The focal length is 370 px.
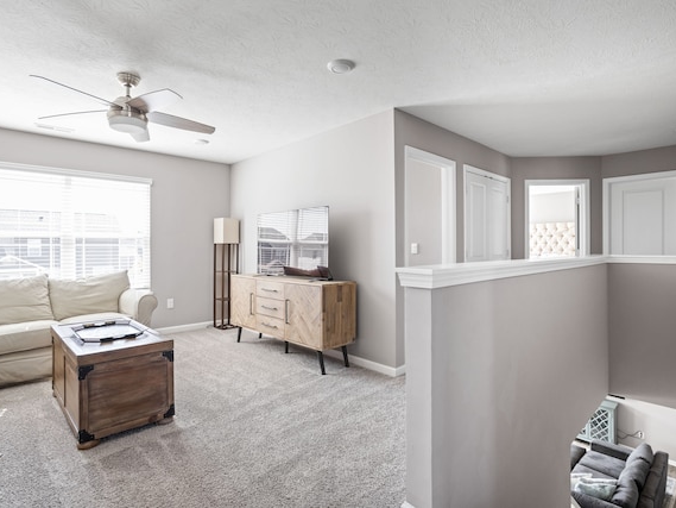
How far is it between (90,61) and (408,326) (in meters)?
2.69

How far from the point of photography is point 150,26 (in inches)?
82.3

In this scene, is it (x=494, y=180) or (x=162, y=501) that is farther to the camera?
(x=494, y=180)

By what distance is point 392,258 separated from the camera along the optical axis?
347 centimetres

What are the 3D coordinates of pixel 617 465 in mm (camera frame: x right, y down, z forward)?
(3901, 2960, 5311)

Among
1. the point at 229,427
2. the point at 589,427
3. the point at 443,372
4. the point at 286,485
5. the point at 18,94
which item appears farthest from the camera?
the point at 589,427

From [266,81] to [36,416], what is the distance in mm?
2916

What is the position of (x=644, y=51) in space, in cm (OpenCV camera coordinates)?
(199, -131, 247)

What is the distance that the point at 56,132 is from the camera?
13.2 feet

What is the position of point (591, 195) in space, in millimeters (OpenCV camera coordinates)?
(3594, -828, 5388)

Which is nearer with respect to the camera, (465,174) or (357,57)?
(357,57)

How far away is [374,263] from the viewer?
144 inches

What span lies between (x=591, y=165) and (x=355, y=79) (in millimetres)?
4331

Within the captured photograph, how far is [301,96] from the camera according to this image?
315 cm

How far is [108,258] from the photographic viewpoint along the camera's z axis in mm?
4596

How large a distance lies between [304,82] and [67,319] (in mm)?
3249

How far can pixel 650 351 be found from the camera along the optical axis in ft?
11.3

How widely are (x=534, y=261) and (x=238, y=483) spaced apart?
2.03 m

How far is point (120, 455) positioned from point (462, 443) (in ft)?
6.07

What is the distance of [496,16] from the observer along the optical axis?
2060 mm

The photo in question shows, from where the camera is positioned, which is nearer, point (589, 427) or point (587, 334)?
point (587, 334)

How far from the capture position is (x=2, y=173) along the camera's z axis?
3.86m

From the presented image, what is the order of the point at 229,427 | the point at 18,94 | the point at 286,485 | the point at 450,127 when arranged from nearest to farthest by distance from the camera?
the point at 286,485
the point at 229,427
the point at 18,94
the point at 450,127
